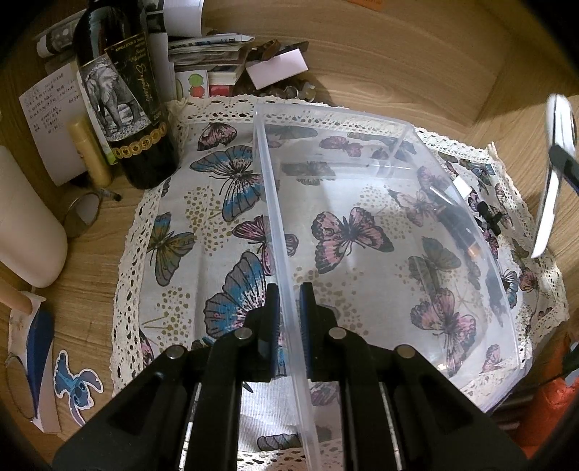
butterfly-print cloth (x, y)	[203, 232]
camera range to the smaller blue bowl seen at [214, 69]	Not in view.
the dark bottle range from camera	126 millimeters.
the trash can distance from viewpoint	Not in frame.
